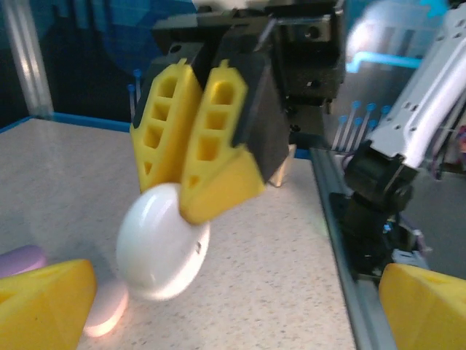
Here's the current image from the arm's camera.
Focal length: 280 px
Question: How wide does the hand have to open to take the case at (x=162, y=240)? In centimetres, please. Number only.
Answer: 3.2

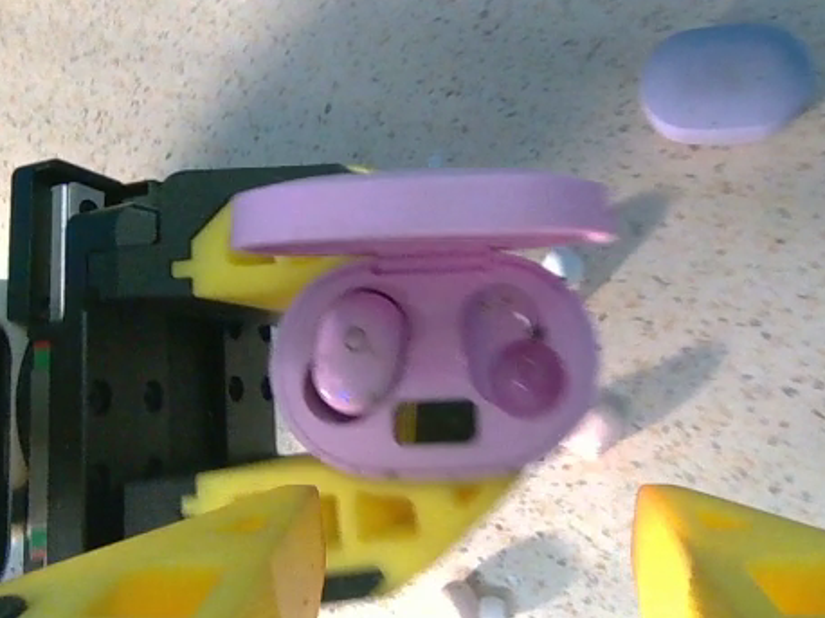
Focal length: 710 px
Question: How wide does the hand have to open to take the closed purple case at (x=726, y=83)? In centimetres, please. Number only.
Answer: 6.0

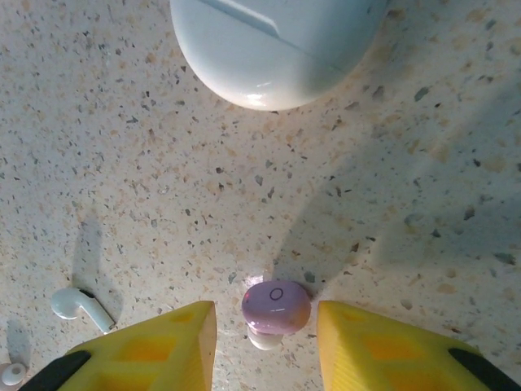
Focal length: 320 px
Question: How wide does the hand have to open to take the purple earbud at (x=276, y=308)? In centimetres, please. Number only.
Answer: 1.9

